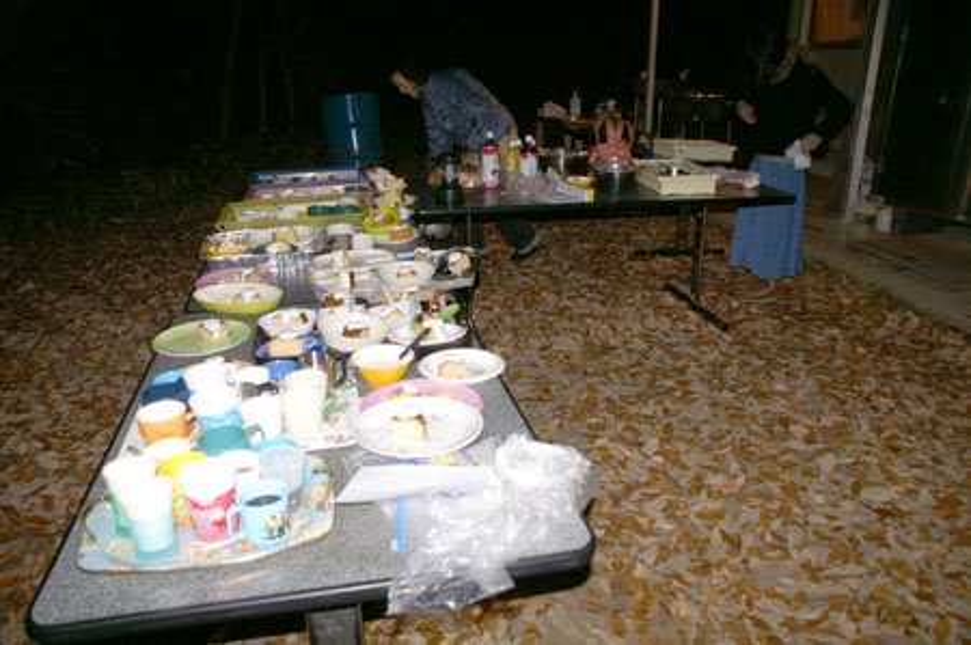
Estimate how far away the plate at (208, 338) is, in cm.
179.9
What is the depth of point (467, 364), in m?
1.62
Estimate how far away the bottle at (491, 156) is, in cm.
411.6
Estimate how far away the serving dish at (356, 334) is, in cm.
185.4
